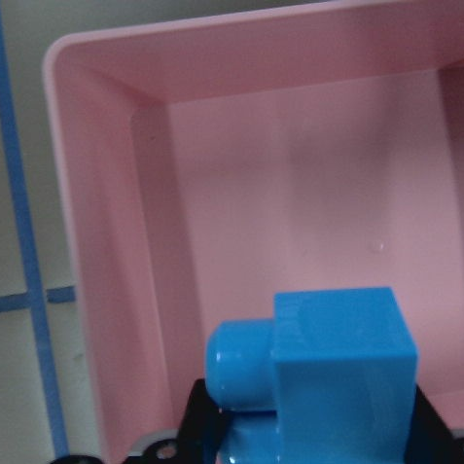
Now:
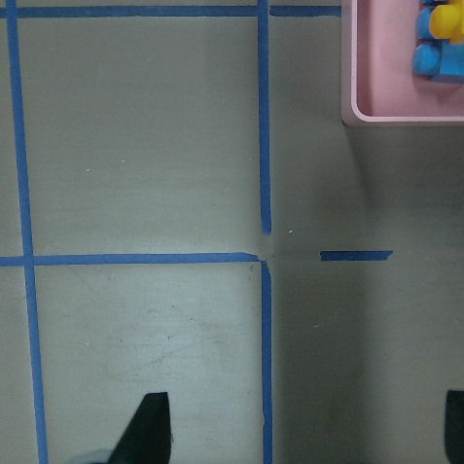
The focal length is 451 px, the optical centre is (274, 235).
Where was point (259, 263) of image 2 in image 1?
out of view
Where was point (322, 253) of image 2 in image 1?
out of view
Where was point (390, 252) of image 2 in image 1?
out of view
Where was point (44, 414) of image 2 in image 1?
out of view
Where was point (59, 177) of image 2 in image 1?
out of view
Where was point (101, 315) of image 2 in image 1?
out of view
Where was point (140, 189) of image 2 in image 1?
out of view
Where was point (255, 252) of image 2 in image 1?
out of view
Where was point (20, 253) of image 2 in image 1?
out of view
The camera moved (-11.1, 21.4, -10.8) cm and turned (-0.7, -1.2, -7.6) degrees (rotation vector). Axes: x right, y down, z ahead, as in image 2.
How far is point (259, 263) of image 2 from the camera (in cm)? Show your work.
Match in image 1: out of view, so can't triangulate
Depth ≈ 46.3 cm
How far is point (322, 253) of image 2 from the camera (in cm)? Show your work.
Match in image 1: out of view, so can't triangulate
Depth ≈ 46.4 cm
